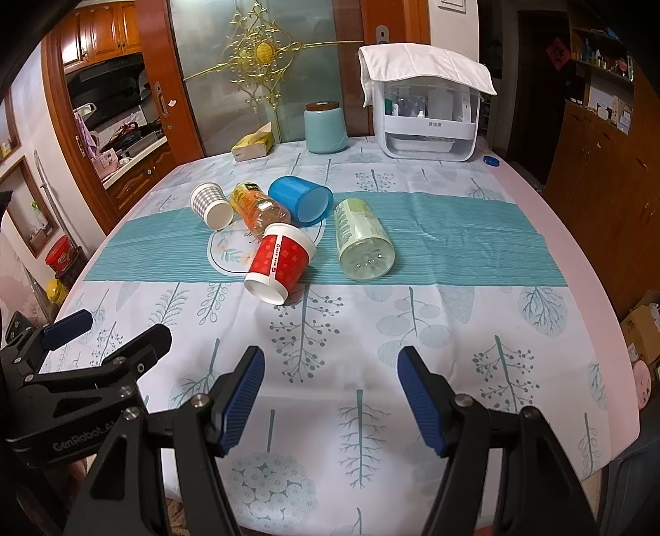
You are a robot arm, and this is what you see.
I want to know how far the orange bottle at 260,210 is from the camera. Answer in centimetres. Approx. 32.9 cm
Roughly how far is the pale green bottle at 363,239 from the red paper cup at 281,264 in the actual scene? Answer in centimetres. Approx. 9.2 cm
Give the depth of the red paper cup at 281,264 relative to the camera. Answer in centimetres. Approx. 26.9 cm
Camera distance of the blue plastic cup at 301,200? Answer in centimetres. Approx. 35.3 cm
From the blue plastic cup at 301,200, how far is the orange bottle at 260,210? Answer in centimetres. Approx. 6.3 cm
Depth estimate for the point at 265,485, please. Answer in centimetres. Approx. 16.6 cm
Quick one: the point at 266,436 or the grey checked cup at 207,201, which is farther out from the camera? The grey checked cup at 207,201
Determine the distance from the grey checked cup at 207,201 to the point at 265,485. Answer in centimetres. Approx. 41.7 cm
